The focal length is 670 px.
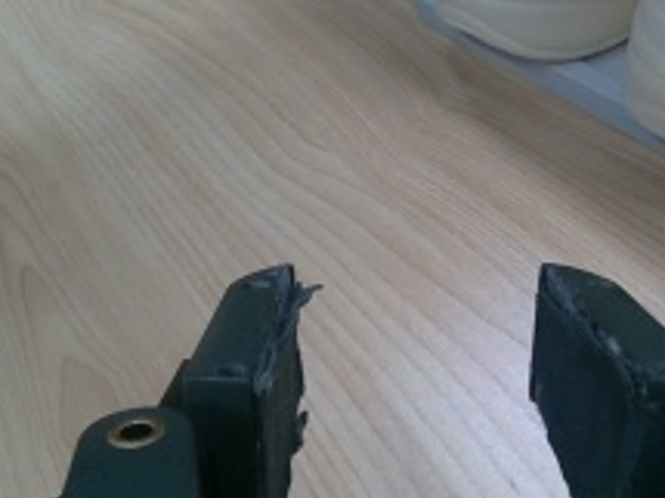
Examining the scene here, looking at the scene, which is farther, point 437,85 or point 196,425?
point 437,85

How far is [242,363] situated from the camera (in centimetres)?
7.6

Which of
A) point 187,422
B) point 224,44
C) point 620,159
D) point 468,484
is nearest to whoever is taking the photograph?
point 187,422

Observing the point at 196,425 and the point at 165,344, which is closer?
the point at 196,425

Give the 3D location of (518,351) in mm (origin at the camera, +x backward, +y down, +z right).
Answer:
(-202, 31, 57)

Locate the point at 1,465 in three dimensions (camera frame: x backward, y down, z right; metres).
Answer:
(-0.235, 0.076, -0.115)

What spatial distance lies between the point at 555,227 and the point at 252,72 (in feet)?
0.559

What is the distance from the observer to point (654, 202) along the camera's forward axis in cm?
21.8

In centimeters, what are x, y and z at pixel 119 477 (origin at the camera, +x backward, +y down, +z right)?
(-6.3, 2.2, -2.0)

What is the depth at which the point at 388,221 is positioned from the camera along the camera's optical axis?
24.7 cm

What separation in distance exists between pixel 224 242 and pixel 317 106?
7.6cm

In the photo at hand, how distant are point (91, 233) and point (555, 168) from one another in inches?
7.54

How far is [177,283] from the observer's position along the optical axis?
26.0cm

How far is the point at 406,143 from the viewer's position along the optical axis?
268 millimetres

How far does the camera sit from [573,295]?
0.090m

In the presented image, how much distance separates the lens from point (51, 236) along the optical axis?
11.81 inches

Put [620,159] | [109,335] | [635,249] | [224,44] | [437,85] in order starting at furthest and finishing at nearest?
[224,44], [437,85], [109,335], [620,159], [635,249]

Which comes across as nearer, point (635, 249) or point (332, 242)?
point (635, 249)

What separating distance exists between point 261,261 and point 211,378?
18.2 centimetres

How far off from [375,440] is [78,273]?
0.493 feet

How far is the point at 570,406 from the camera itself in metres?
0.087

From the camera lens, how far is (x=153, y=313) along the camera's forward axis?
0.255m

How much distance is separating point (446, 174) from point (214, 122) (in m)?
0.117
